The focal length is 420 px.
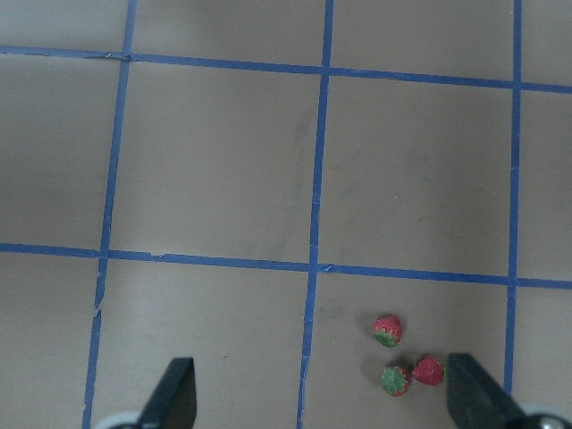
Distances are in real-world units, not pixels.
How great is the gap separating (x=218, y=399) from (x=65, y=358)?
0.181 metres

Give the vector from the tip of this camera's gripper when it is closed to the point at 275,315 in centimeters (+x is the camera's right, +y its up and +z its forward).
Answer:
(-2.6, -5.8, 32.4)

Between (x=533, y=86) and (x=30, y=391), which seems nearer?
(x=30, y=391)

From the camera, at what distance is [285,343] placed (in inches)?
18.98

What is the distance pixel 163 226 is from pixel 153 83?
17.3cm

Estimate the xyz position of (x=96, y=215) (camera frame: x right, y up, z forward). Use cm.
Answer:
(-22.3, 0.0, 48.7)

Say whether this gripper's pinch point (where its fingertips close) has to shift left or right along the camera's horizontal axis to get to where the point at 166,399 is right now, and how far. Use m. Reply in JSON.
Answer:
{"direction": "left", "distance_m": 0.046}

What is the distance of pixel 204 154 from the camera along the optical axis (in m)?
0.495

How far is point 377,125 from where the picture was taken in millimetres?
500

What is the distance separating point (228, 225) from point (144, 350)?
173 millimetres

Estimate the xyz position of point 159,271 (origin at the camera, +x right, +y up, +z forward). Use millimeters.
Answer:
(-149, -65, 484)

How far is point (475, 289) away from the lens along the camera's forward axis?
1.608 feet

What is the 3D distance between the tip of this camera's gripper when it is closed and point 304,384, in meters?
0.347

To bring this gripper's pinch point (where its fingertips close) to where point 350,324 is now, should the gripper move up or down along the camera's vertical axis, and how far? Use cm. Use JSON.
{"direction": "down", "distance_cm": 7.0}

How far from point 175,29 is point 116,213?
0.234 meters

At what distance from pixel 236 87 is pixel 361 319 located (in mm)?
314

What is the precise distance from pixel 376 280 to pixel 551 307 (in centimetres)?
21.1

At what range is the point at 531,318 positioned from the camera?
48.8 cm

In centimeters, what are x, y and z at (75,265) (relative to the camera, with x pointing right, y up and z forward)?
(-24.6, -5.8, 48.2)

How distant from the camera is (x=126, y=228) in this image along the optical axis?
487mm

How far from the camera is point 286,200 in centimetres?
49.3

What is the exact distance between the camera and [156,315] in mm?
481

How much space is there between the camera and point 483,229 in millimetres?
494
